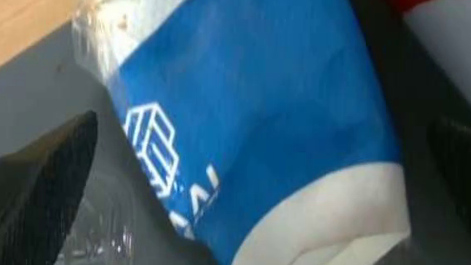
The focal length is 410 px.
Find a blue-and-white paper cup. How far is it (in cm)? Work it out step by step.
Pixel: (252, 82)
Edge pixels: (124, 131), (364, 43)
Size in the image = √((364 − 124)² + (131 − 43)²) = 256 px
Physical size ≈ 8.8 cm
Depth = focal length × physical size ÷ size in the image = 410 × 8.8 ÷ 256 = 14.1 cm
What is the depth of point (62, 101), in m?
0.212
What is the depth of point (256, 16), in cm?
14.1
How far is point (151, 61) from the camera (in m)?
0.148
